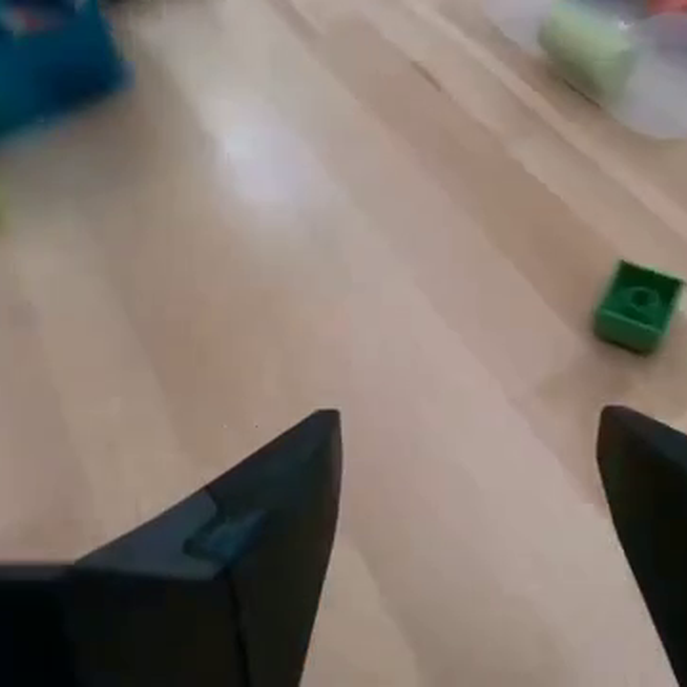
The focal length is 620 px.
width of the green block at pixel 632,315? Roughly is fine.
That'd be about 3 centimeters.

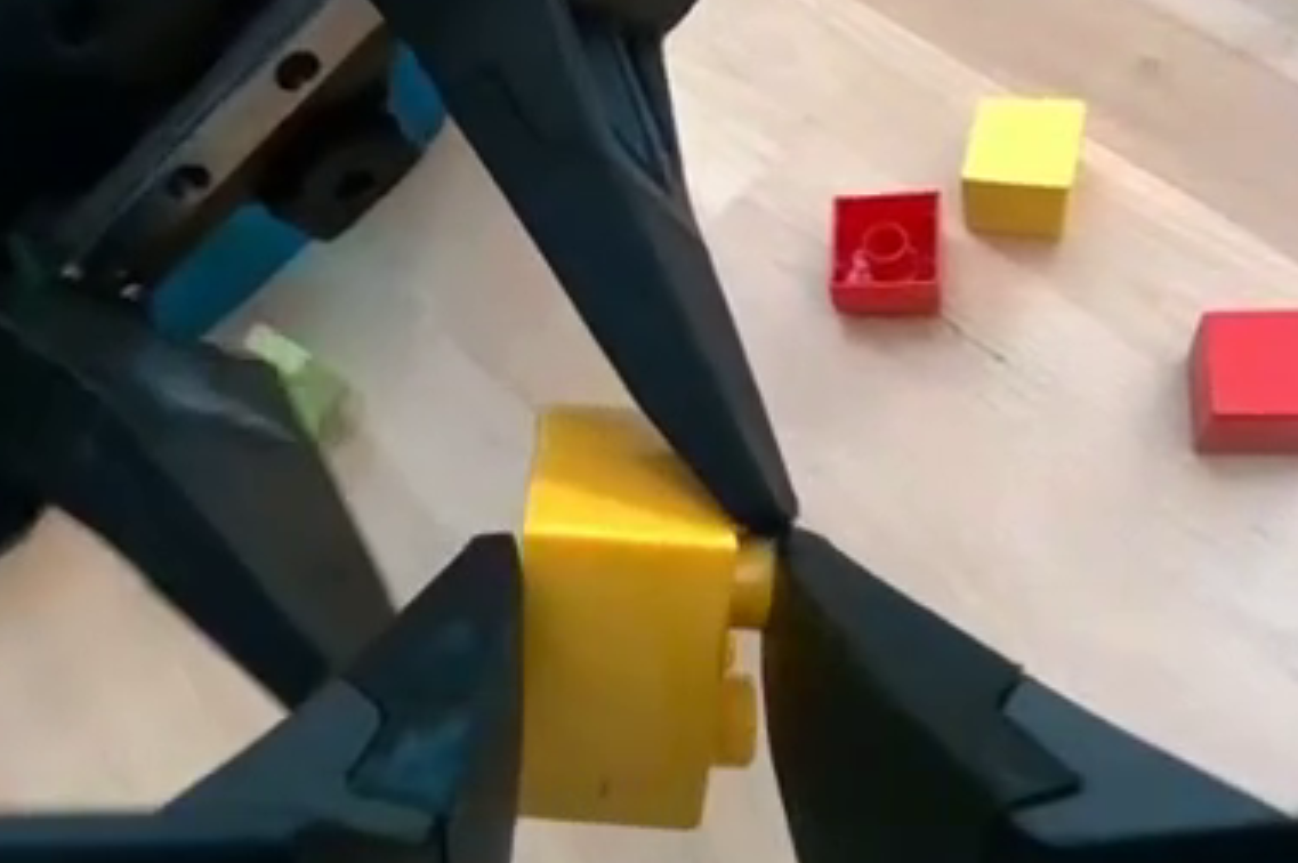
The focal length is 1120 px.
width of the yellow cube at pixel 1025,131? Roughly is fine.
That'd be about 3 centimeters.

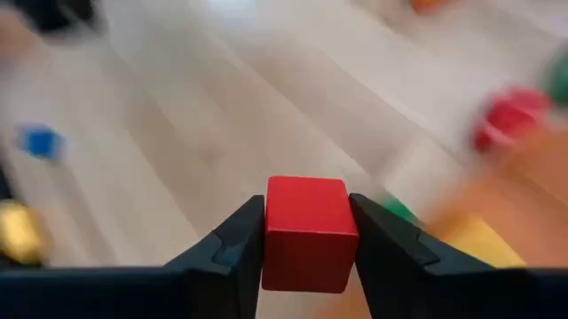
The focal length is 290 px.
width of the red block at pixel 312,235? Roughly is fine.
That'd be about 3 centimeters.

